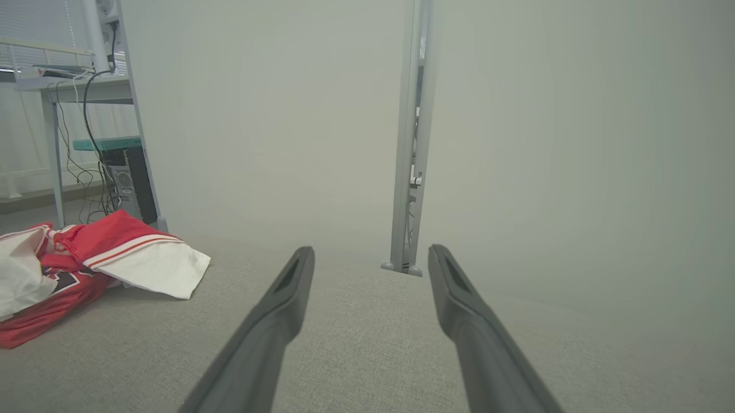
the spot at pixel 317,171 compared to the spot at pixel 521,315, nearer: the spot at pixel 521,315
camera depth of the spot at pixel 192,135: 92 cm
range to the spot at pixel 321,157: 78 cm
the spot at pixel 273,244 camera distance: 94 cm
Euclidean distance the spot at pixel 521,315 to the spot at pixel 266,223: 77 cm
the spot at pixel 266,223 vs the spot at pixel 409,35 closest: the spot at pixel 409,35
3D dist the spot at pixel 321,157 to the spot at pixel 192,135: 49 cm
